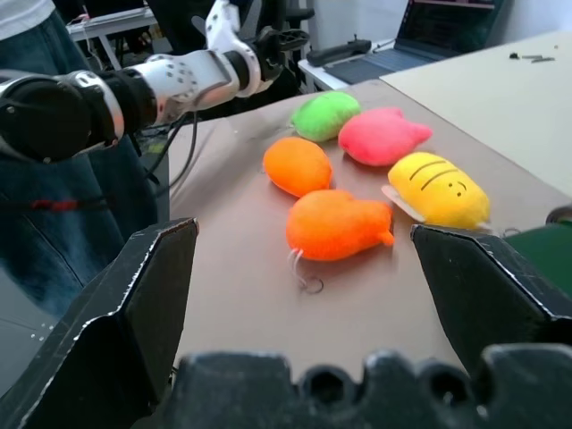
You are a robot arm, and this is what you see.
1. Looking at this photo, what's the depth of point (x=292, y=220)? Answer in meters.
0.322 m.
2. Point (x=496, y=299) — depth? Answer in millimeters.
67 mm.
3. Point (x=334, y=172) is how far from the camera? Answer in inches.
17.1 in.
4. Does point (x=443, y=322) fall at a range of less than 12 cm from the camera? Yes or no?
Yes.
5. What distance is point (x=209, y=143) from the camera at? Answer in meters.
0.555 m.
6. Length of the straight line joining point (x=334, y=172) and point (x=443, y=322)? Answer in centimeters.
35.7 cm.
